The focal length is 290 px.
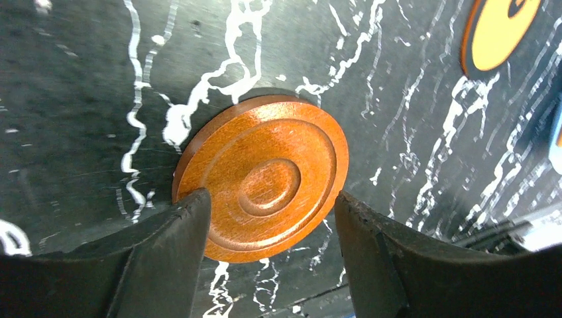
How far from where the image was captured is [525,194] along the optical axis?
431mm

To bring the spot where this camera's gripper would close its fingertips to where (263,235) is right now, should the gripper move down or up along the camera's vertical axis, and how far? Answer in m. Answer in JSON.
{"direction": "down", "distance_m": 0.029}

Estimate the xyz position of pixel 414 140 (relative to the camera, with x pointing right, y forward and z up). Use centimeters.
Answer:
(11.1, 22.9, 1.7)

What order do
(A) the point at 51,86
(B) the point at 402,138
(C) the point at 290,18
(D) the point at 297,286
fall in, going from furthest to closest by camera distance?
(D) the point at 297,286 > (B) the point at 402,138 > (C) the point at 290,18 > (A) the point at 51,86

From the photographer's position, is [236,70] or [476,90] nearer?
[236,70]

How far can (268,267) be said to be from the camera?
0.223 m

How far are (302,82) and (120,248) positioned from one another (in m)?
0.118

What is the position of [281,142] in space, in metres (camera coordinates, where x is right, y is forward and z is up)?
(0.003, 0.156, 0.010)

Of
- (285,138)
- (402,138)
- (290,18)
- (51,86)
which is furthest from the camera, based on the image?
(402,138)

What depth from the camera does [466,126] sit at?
25.6cm

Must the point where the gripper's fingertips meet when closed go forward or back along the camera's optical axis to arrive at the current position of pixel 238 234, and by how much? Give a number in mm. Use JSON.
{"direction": "forward", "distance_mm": 23}

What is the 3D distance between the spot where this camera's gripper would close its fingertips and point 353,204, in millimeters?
46

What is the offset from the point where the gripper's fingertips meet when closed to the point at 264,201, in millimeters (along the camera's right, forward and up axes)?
(-4, 22, -6)

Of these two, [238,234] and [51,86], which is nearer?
[51,86]

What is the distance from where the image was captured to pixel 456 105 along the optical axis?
0.766 ft

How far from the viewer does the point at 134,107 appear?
4.86 inches

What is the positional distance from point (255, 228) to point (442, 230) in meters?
0.278

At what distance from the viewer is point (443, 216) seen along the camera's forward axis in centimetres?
32.8

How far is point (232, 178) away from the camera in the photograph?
15.2 cm

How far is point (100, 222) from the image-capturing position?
0.142 meters

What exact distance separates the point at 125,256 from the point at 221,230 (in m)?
0.098

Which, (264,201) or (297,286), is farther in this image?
(297,286)

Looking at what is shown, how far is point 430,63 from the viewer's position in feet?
0.637

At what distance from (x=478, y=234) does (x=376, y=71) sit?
1.237 feet

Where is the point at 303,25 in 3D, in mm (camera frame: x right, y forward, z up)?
(14, 140, 67)

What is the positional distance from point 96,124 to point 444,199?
32.5 centimetres

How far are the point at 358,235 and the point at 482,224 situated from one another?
40.6cm
